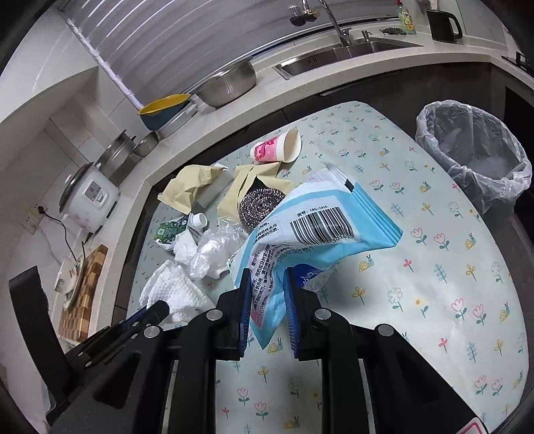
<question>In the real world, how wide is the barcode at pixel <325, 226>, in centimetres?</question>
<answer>roughly 1.6 cm</answer>
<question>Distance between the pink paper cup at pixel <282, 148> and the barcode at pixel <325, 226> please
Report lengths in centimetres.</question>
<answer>roughly 28.0 cm</answer>
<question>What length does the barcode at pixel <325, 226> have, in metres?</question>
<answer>roughly 0.029 m</answer>
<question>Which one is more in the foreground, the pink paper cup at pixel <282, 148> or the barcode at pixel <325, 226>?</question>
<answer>the barcode</answer>
